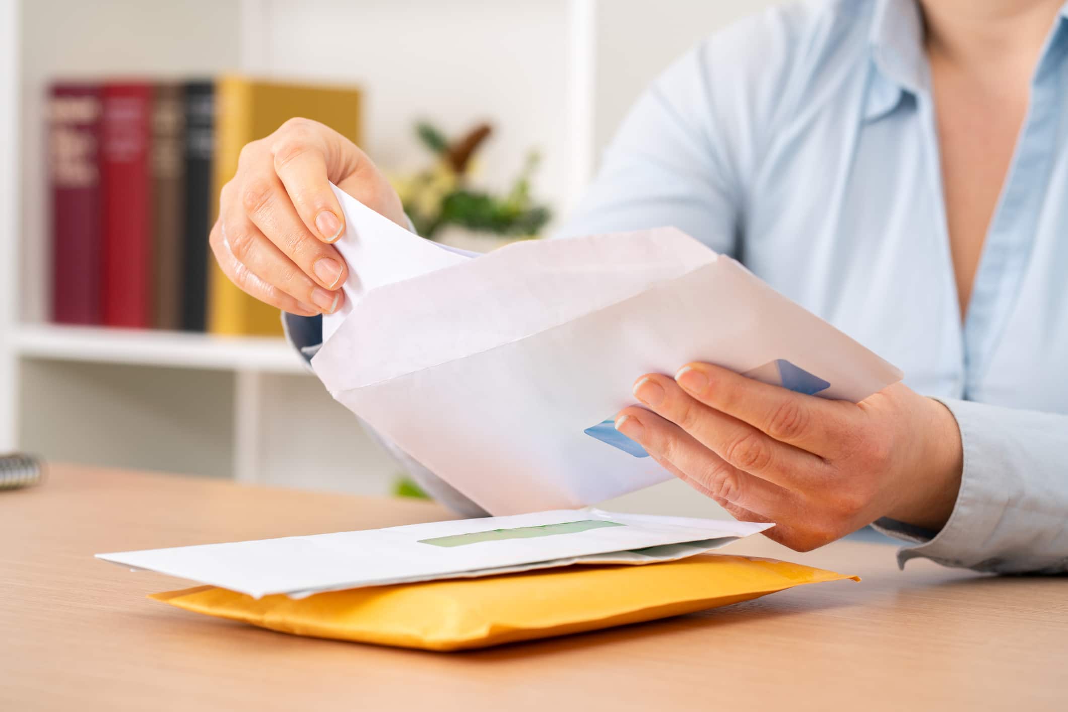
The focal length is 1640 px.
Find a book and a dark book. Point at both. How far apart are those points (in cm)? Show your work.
Book: at (232, 136), depth ≈ 145.0 cm
Dark book: at (197, 201), depth ≈ 147.0 cm
Difference in the image plane ≈ 6.6 cm
Depth difference = 147.0 - 145.0 = 2.0 cm
Total distance = sqrt(difference in the image plane^2 + depth difference^2) = sqrt(6.6^2 + 2.0^2) = 6.9 cm
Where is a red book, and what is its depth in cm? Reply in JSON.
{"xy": [126, 205], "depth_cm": 149.3}
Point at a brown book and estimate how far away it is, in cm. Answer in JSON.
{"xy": [168, 205], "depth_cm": 148.0}
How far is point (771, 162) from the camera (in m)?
1.144
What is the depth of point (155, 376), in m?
1.656
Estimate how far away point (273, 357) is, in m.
1.428
